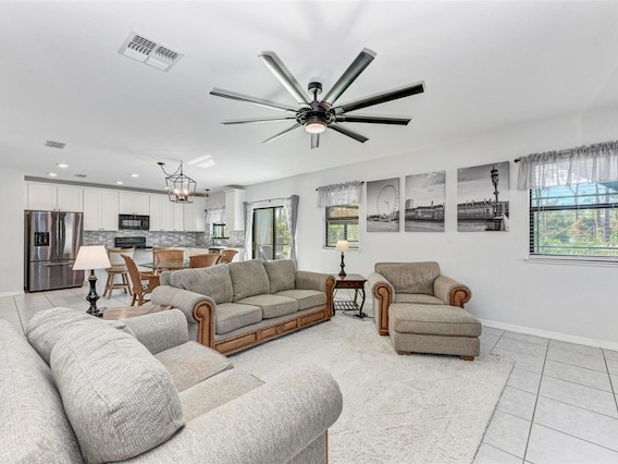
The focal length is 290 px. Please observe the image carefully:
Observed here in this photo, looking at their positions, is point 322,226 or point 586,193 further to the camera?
point 322,226

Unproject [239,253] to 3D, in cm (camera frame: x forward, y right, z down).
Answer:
(788, -187, 57)

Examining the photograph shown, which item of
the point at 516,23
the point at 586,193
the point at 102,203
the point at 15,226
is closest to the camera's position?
the point at 516,23

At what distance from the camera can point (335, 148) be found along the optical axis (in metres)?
4.62

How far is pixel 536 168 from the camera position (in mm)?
3571

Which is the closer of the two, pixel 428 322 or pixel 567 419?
pixel 567 419

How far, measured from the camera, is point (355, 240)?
559 centimetres

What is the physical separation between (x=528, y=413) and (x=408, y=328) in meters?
1.06

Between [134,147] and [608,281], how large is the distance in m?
6.30

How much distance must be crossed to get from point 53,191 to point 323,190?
241 inches

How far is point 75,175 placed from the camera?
21.0 ft

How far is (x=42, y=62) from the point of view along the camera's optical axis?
7.49 feet

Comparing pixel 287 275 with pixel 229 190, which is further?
pixel 229 190

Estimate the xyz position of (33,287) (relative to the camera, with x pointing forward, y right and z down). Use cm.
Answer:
(608, -580, 115)

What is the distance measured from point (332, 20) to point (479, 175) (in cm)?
312

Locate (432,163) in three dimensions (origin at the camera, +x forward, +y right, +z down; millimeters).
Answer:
(4487, 1883, -1039)

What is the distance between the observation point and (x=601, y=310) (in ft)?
10.6

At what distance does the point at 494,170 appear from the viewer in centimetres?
390

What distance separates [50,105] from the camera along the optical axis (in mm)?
3011

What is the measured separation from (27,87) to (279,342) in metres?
3.49

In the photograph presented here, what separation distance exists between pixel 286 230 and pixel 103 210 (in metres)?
4.63

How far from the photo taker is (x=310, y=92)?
2672 millimetres

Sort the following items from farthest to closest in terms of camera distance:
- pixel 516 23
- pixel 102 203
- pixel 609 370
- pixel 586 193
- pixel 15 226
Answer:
pixel 102 203 → pixel 15 226 → pixel 586 193 → pixel 609 370 → pixel 516 23
